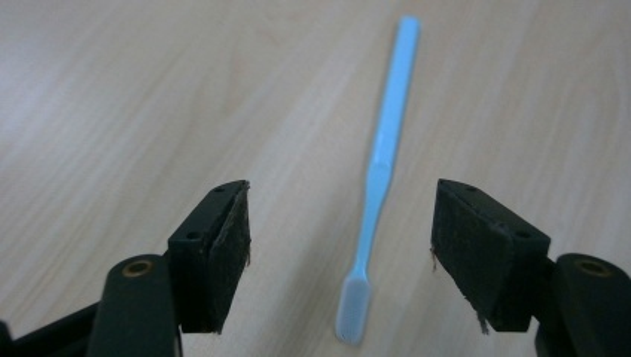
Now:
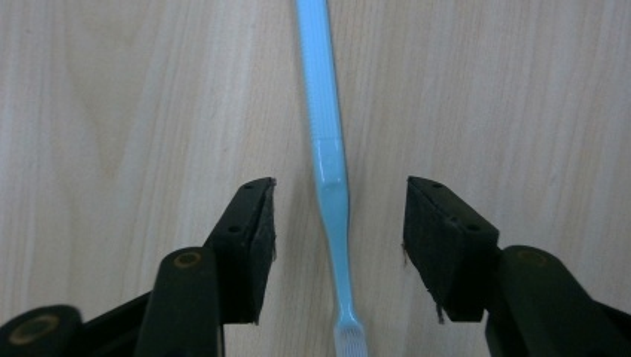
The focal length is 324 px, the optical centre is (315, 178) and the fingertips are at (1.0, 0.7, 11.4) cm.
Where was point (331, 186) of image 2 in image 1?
[381, 166]
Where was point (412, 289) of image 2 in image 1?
[422, 273]
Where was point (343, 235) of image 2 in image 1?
[377, 205]
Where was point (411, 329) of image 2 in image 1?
[410, 309]
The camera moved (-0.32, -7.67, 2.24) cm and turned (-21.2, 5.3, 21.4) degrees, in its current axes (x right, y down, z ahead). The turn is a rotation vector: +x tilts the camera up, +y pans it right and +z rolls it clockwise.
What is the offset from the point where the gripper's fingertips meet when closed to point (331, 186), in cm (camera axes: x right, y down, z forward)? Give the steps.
Match in image 1: (381, 166)
Lens distortion: small
With the camera's turn undone = (381, 166) rotated by (21.2, -5.3, -21.4) degrees = (322, 22)
Parallax in y = 22 − 186 = -164 px
Pixels from centre = 22 − 178 = -156 px
Depth = (focal length × move down − pixels from centre × move ahead) / parallax = (324 × (-7.67) − (-156) × 2.24) / (-164) = (-2485.08 − (-349.44)) / (-164) = -2135.64 / (-164) = 13.0 cm
Right of the camera = (x − centre x) × depth / focal length = (331 − 315) × 13.0 / 324 = 0.6 cm
Down from the camera = (y − centre y) × depth / focal length = (186 − 178) × 13.0 / 324 = 0.3 cm
From the fingertips = (right, down, depth) − fingertips = (0.6, 0.3, 13.0) − (1.0, 0.7, 11.4) = (-0.4, -0.4, 1.6) cm
Between the fingers? no
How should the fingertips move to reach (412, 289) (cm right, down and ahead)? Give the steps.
Match in image 1: (422, 273)
Lens distortion: small
With the camera's turn undone = (422, 273) rotated by (21.2, -5.3, -21.4) degrees = (393, 114)
Parallax in y = 114 − 289 = -175 px
Pixels from centre = 114 − 178 = -64 px
Depth = (focal length × move down − pixels from centre × move ahead) / parallax = (324 × (-7.67) − (-64) × 2.24) / (-175) = (-2485.08 − (-143.36)) / (-175) = -2341.72 / (-175) = 13.4 cm
Right of the camera = (x − centre x) × depth / focal length = (412 − 315) × 13.4 / 324 = 4.0 cm
Down from the camera = (y − centre y) × depth / focal length = (289 − 178) × 13.4 / 324 = 4.6 cm
From the fingertips = (right, down, depth) − fingertips = (4.0, 4.6, 13.4) − (1.0, 0.7, 11.4) = (3.0, 3.9, 2.0) cm
Between the fingers? no
